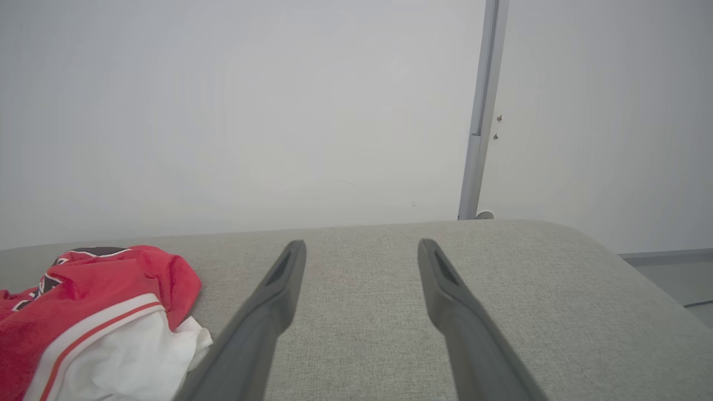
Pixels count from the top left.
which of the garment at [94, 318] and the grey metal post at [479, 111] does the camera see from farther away The more distant is the grey metal post.
